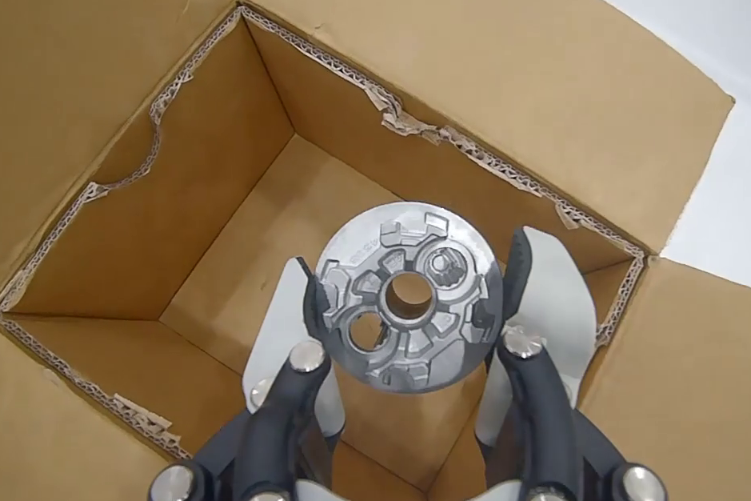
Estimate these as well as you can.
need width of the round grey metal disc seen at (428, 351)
5.0 cm or so.
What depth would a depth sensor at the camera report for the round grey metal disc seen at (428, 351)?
Close to 11.0 cm.
